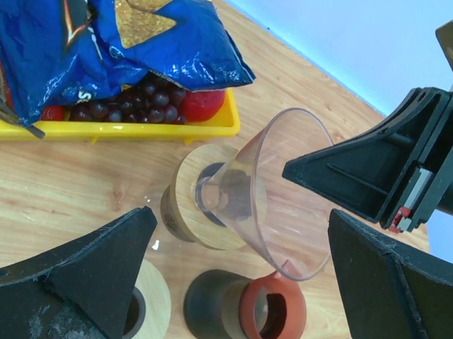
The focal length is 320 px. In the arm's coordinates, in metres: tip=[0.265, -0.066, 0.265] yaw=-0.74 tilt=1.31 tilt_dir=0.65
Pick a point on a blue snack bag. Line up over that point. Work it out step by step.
Blue snack bag: pixel (82, 47)
Spot straight below the gripper: (103, 261)
Error right in the image ≈ -0.074 m
Error up in the image ≈ 0.168 m
Image right, in the arm's axes = (cos(yaw), sin(yaw)) = (cos(-0.74), sin(-0.74)) = (0.738, -0.674)
Image up, in the arm's axes = (-sin(yaw), cos(yaw)) = (0.674, 0.738)
Move = error right * image right + error up * image up = -0.074 * (0.738, -0.674) + 0.168 * (0.674, 0.738) = (0.059, 0.174) m
Target = tip + move = (0.265, -0.066) + (0.059, 0.174) = (0.324, 0.108) m
Distance to move = sqrt(0.059^2 + 0.174^2) = 0.184 m
Lined up before the move (within 0.02 m)? 0.184 >= 0.02, so no
